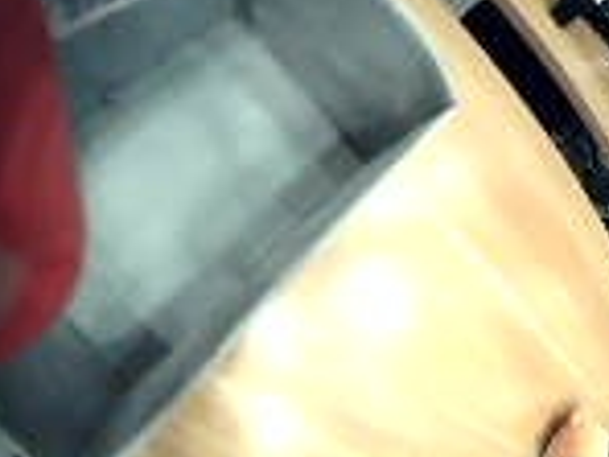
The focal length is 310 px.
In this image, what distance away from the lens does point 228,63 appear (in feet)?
0.958

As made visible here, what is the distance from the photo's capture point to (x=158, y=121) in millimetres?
281

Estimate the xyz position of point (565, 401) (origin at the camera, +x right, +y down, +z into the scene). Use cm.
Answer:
(40.9, 31.9, 36.1)

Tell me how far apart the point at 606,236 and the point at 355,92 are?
0.569 m

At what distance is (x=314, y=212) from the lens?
10.40 inches

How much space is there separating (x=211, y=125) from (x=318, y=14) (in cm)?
14.2

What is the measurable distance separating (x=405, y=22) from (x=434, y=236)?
0.796 ft

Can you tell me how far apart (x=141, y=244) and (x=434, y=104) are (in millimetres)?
269

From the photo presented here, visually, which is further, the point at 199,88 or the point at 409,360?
the point at 409,360

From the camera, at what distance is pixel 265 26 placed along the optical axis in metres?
0.273

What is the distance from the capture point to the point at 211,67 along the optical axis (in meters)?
0.290

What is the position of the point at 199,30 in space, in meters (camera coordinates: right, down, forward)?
(-0.119, -0.192, 0.278)

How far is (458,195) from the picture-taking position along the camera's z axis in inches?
13.55

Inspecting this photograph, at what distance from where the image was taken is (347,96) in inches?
10.01

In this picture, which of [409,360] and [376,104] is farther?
[409,360]

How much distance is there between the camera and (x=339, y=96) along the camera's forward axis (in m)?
0.263

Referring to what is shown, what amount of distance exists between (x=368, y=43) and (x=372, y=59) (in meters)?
0.013

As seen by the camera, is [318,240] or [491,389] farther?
[491,389]

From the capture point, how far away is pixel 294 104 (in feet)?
0.986

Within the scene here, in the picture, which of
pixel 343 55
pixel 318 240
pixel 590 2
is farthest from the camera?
pixel 590 2

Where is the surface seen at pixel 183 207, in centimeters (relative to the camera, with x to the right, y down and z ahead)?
(-11.0, -1.6, 28.2)

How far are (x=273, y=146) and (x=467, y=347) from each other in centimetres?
32.2

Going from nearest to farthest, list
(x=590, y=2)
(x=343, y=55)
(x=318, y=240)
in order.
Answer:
(x=318, y=240)
(x=343, y=55)
(x=590, y=2)
